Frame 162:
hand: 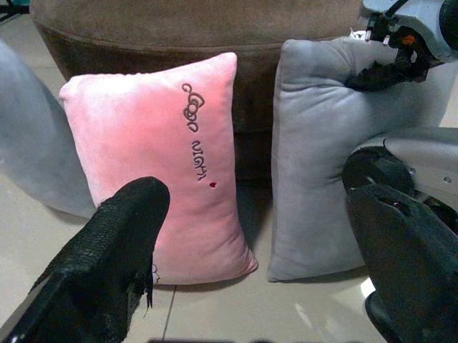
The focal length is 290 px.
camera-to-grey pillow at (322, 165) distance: 15.8 in
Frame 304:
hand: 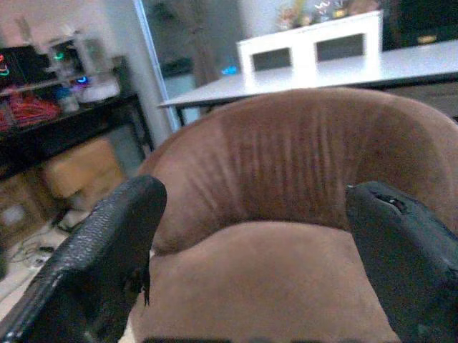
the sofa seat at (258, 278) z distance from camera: 26.8 in
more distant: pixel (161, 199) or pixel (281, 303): pixel (281, 303)
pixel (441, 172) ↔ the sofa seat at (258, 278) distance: 17.1 in
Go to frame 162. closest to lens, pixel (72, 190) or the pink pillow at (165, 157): the pink pillow at (165, 157)
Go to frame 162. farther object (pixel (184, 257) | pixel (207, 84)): pixel (184, 257)
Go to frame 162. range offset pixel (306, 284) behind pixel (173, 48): 6.0 in
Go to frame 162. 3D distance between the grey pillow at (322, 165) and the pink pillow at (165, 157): 8.4 in
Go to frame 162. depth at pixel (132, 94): 15.2 in
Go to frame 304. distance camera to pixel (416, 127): 24.6 in
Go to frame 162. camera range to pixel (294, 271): 21.2 in
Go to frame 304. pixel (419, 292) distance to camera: 2.6 in
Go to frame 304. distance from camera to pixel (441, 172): 21.4 in
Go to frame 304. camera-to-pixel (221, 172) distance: 35.2 in
